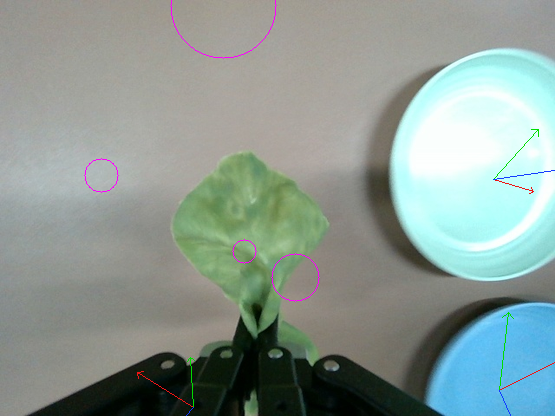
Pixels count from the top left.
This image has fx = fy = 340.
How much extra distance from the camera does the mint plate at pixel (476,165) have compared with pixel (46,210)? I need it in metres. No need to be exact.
0.04m.
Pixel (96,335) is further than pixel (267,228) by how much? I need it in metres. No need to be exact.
0.13m.
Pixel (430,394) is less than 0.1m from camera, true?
No.
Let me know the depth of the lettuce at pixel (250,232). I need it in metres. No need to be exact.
0.15m.
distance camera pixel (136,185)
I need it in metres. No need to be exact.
0.27m.
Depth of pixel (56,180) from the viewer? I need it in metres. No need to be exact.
0.26m.
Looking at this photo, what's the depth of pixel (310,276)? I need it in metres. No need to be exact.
0.30m.
